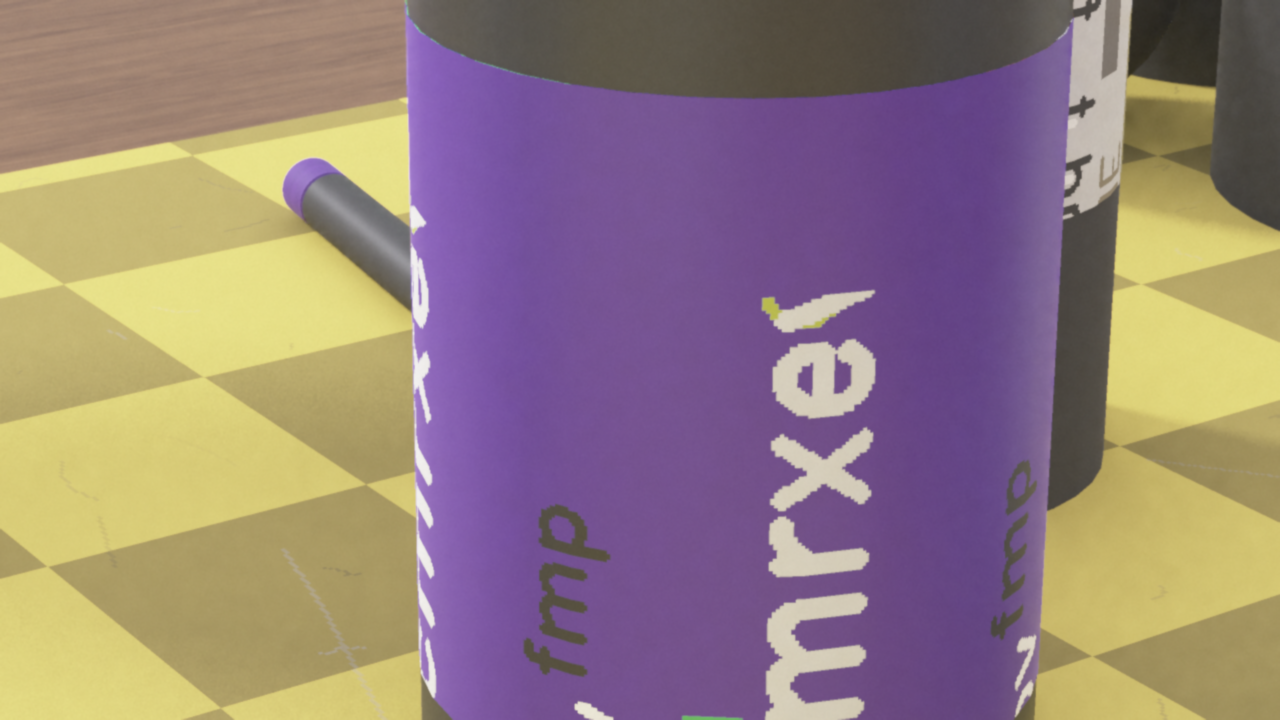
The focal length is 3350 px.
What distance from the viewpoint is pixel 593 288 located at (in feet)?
1.034

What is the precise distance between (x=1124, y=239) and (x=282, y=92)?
244.4cm

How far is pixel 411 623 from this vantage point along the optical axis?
0.402m

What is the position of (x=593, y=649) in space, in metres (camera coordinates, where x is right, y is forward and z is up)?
(-0.005, 0.329, -0.028)

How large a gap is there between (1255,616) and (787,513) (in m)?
0.105

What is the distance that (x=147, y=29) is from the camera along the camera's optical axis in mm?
3119

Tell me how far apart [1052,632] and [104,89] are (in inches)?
102.63

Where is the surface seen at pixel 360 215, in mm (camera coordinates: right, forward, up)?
(-43, 512, 22)

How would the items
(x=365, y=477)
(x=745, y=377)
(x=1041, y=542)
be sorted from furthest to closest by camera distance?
(x=365, y=477) > (x=1041, y=542) > (x=745, y=377)

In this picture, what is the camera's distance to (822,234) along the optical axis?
0.310 meters

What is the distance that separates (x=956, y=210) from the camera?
12.44 inches

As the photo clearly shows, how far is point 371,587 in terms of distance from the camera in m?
0.411

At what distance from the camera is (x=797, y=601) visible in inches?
12.76

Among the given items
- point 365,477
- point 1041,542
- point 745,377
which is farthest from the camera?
point 365,477

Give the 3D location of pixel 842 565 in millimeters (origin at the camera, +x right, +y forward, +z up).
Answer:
(20, 324, -20)

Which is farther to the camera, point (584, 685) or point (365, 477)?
point (365, 477)

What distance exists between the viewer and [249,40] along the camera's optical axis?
3086 millimetres

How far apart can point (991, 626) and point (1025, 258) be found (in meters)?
0.039

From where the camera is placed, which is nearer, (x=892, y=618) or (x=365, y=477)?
(x=892, y=618)

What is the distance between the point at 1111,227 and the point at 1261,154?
113 mm

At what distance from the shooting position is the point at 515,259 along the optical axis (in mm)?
319

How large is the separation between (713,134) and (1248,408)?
18.0cm
